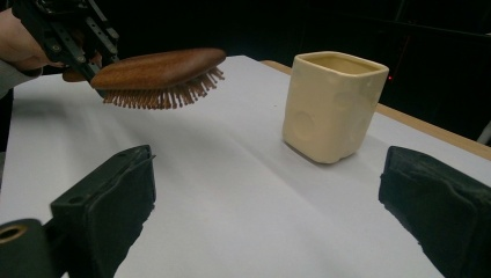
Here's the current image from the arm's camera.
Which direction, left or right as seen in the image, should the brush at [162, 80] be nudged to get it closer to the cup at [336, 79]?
right
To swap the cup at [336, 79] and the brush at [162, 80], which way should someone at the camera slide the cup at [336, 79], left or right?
left
